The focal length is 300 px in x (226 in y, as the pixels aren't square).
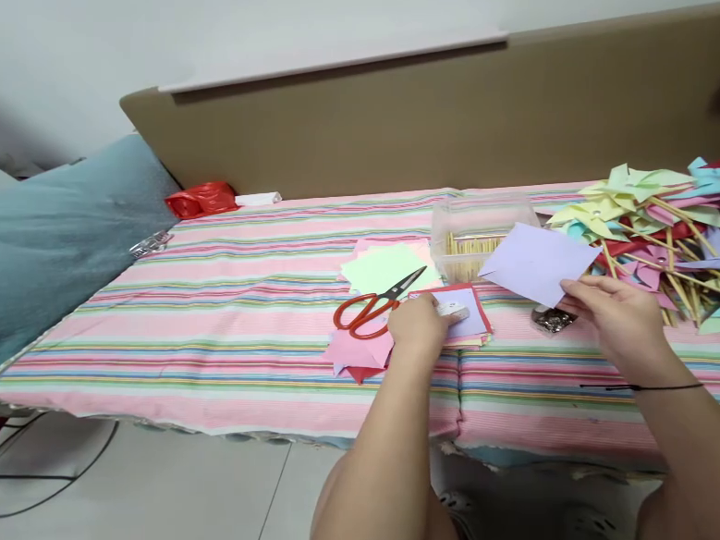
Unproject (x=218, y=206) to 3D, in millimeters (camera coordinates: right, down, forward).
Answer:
(-398, -244, 911)

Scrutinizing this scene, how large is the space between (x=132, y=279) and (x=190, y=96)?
58.3cm

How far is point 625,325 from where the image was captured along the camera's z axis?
222 millimetres

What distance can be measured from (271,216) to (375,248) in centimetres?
39.6

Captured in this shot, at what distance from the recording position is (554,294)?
0.287m

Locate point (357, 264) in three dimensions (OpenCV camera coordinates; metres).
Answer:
(-0.003, -0.015, 0.581)

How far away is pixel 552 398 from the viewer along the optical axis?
1.048 ft

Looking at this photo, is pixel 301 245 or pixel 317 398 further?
pixel 301 245

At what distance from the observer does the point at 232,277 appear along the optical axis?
0.658 metres

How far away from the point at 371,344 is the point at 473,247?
0.309 metres

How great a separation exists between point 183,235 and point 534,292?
87.0 cm

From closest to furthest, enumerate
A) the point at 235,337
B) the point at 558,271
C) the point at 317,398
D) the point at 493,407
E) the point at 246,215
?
the point at 558,271
the point at 493,407
the point at 317,398
the point at 235,337
the point at 246,215

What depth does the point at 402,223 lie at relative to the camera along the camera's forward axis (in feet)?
2.179

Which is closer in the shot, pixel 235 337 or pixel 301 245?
pixel 235 337

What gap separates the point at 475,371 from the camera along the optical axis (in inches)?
15.01

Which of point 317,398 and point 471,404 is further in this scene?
point 317,398

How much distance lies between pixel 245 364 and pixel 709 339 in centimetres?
63.4

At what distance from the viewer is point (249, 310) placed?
558 mm

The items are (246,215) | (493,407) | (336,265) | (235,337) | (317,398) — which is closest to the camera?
(493,407)

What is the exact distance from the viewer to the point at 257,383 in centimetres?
44.2

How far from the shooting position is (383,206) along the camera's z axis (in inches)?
29.28

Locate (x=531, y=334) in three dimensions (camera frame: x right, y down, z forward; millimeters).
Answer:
(241, 120, 386)

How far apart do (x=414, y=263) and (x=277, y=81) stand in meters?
0.640
